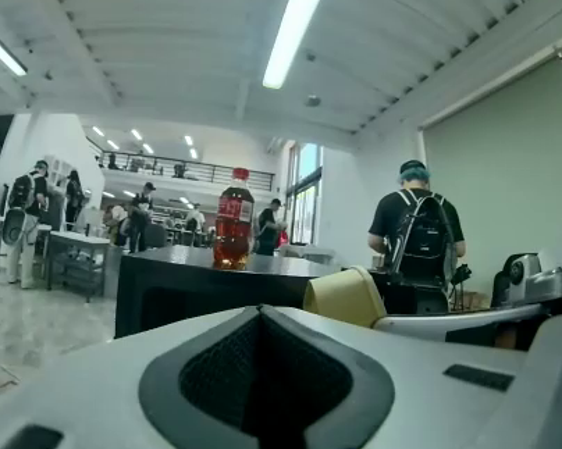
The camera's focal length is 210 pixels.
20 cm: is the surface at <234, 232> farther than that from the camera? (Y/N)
Y

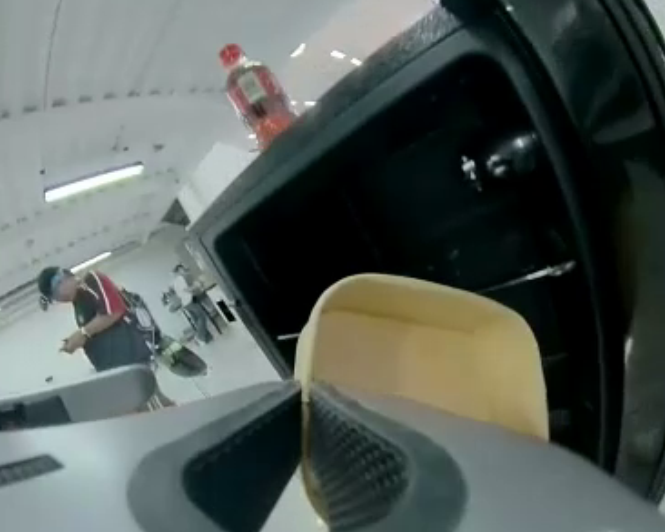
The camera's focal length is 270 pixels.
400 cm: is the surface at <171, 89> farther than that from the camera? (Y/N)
N

